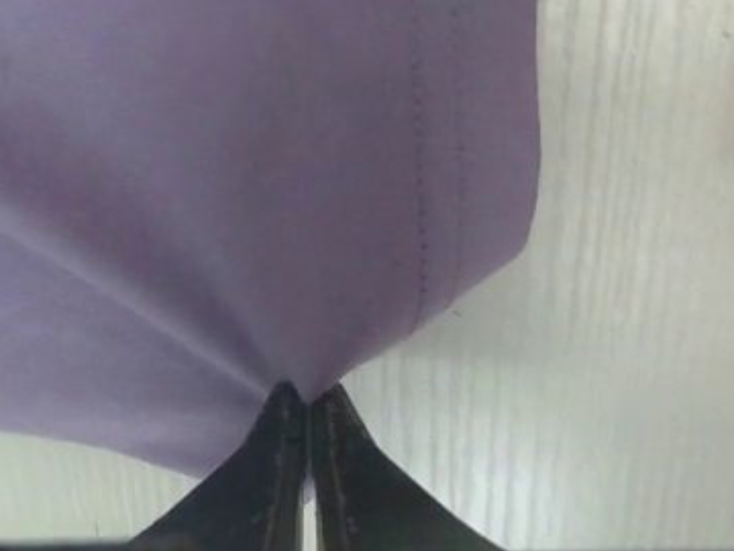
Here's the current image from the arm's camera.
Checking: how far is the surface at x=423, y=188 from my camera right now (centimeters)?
Depth: 15.5 centimeters.
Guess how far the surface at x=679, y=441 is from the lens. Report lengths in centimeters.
17.3 centimeters.
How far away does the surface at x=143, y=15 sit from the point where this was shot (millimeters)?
Roughly 144 millimeters.
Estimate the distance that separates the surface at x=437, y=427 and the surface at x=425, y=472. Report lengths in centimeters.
Somewhere around 1.3 centimeters.
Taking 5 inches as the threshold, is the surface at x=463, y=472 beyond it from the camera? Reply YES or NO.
YES
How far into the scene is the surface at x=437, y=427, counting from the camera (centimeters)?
Depth: 17.7 centimeters.
